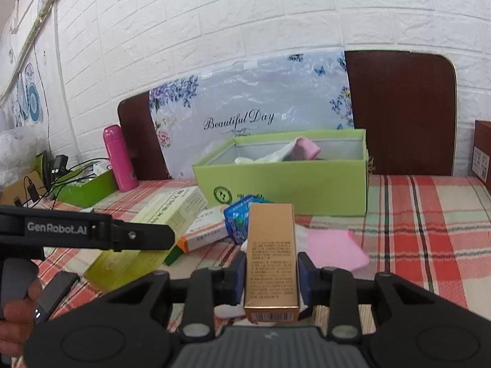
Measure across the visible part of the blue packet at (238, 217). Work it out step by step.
Real size ≈ 6.5 cm
Edges: (228, 234), (253, 195)
Size in pixels = √((253 − 228)² + (234 − 195)²) = 46 px
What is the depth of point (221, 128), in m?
0.54
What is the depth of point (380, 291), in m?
0.08
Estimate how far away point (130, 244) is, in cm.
13.5
